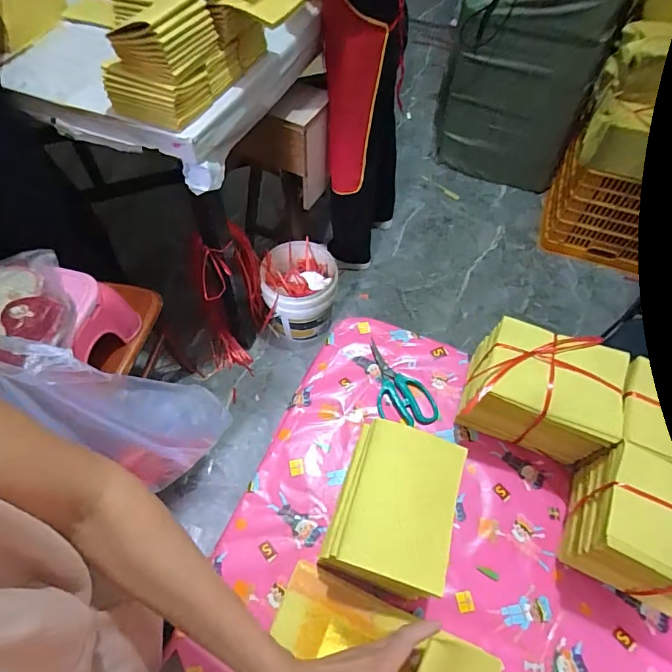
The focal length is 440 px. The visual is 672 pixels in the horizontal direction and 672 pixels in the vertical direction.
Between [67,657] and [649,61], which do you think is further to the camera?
[649,61]

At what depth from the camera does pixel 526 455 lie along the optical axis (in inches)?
23.90

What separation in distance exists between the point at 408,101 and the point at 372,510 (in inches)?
84.92

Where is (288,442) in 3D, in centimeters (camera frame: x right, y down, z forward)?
(-6.7, 14.9, 62.0)

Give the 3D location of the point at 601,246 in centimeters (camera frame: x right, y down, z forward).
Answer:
(98.0, -33.2, 163.4)

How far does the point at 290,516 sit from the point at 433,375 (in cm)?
28.9

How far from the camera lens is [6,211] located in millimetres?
1146

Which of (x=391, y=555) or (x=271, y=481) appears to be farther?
(x=271, y=481)

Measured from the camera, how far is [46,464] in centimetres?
27.3

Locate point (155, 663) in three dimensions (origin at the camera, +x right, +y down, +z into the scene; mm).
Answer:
(-167, 302, 408)

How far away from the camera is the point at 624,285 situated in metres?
1.722

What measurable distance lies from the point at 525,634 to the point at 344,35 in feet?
4.322

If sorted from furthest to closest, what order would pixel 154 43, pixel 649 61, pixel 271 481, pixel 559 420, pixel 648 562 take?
1. pixel 649 61
2. pixel 154 43
3. pixel 271 481
4. pixel 559 420
5. pixel 648 562

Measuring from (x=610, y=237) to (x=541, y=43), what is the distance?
0.689 m

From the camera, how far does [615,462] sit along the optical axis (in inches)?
19.41

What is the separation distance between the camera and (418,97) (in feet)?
7.021

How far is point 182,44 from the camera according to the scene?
2.577 feet

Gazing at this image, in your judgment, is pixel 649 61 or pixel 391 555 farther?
pixel 649 61

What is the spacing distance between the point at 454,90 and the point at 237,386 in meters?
1.357

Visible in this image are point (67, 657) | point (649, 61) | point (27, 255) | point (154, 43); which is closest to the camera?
point (67, 657)

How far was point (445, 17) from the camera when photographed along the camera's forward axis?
7.494 feet

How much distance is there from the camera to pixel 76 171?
1.454 metres

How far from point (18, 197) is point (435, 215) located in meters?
1.424
